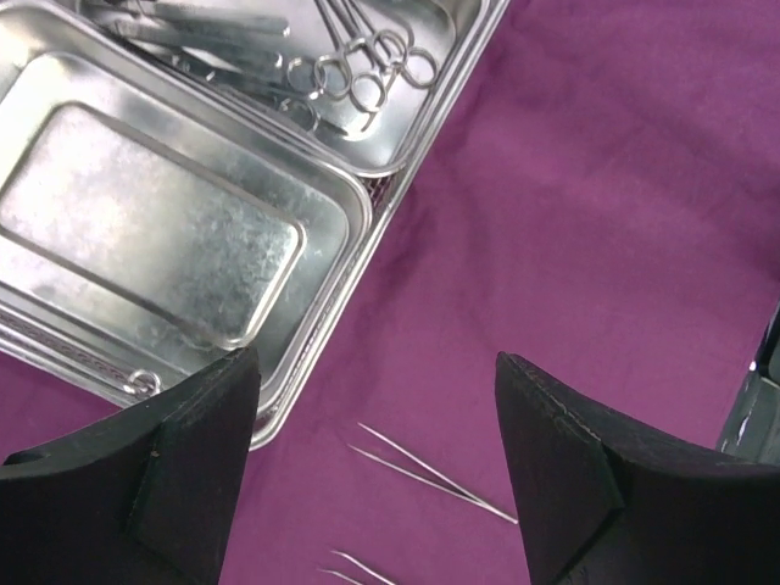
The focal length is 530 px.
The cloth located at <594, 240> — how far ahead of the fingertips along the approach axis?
That'd be 19.9cm.

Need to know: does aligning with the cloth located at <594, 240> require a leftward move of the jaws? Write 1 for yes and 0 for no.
0

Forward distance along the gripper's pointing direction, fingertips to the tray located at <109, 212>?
Looks like 16.7cm.

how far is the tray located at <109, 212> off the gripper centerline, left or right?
It comes to 16.8cm to the left.

